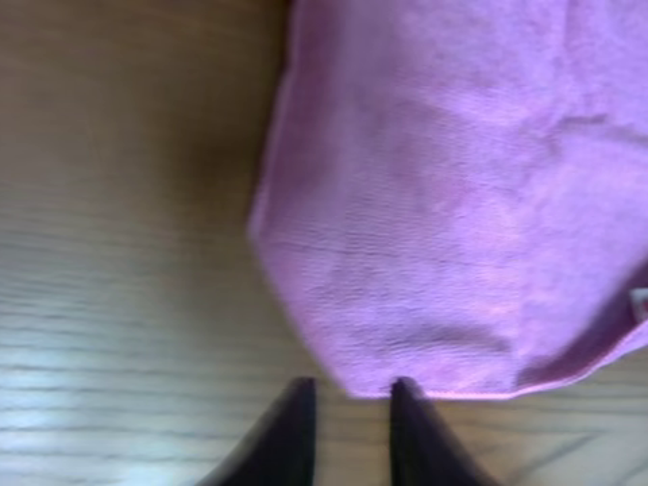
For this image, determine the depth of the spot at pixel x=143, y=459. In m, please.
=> ~0.17 m
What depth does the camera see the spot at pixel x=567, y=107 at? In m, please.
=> ~0.21 m
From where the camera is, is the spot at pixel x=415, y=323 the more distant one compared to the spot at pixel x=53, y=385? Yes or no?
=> yes
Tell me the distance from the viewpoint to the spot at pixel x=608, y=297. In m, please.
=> ~0.23 m
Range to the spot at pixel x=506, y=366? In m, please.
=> ~0.22 m
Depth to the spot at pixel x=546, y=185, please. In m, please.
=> ~0.21 m
